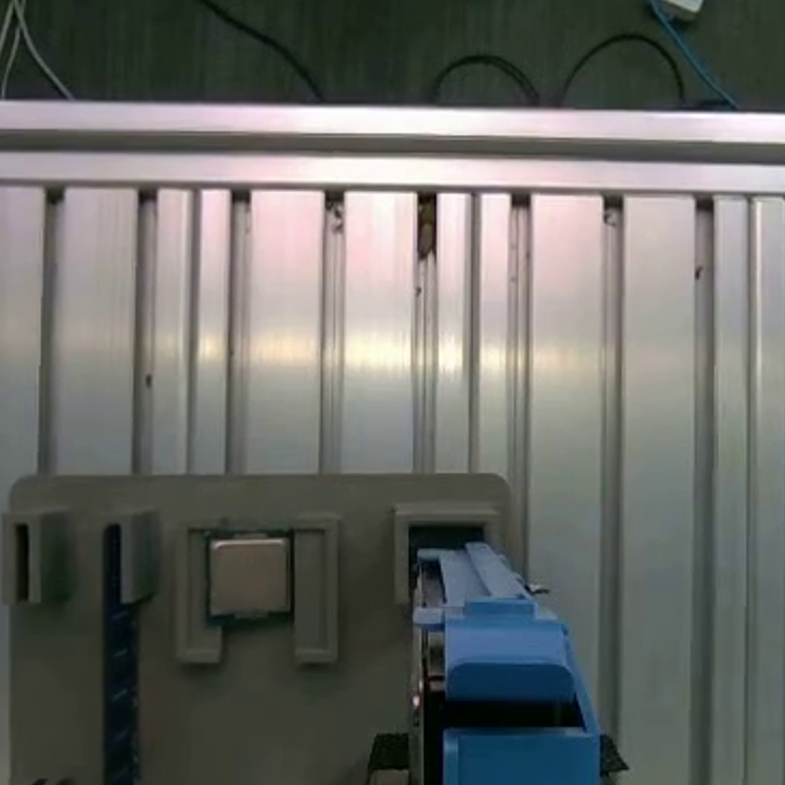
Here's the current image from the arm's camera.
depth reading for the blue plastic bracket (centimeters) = 12
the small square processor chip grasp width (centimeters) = 3
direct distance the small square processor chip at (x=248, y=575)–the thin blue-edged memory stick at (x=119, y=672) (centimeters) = 6
